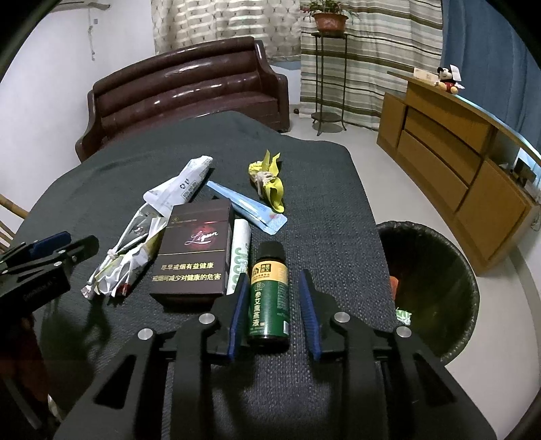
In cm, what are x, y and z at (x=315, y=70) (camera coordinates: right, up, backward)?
(40.2, 152.4, -155.2)

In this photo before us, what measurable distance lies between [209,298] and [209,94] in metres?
2.010

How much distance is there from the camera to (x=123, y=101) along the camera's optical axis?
130.0cm

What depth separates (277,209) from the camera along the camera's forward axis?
0.592 feet

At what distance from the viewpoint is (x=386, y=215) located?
97.0 centimetres

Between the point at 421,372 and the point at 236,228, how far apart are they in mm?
141

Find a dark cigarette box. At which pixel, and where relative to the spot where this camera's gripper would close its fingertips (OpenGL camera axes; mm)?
(194, 250), offset (-55, 21, -3)

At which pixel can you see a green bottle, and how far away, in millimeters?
[269,298], 108 millimeters

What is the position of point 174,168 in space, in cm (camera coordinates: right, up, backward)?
(-13.7, 8.1, -25.4)

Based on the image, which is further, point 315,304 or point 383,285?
point 383,285

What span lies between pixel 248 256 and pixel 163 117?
1.845 m

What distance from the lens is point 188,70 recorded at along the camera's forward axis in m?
1.409

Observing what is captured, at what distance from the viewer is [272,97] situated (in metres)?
1.500

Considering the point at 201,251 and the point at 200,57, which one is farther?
the point at 200,57

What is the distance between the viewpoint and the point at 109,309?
0.119 metres

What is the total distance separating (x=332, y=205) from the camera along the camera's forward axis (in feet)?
0.606

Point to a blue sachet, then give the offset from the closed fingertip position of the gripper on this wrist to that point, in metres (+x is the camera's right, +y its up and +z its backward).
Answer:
[247,206], offset (-0.024, 0.055, -0.047)

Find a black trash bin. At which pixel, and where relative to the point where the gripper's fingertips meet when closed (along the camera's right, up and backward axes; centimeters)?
(440, 281), offset (28.0, -5.4, -13.1)

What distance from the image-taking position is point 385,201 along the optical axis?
1.039m

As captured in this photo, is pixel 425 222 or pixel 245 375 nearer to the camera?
pixel 245 375

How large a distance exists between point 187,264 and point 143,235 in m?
0.079

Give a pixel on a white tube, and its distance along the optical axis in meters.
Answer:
[240, 250], 0.138 meters

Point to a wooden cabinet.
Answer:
(456, 152)
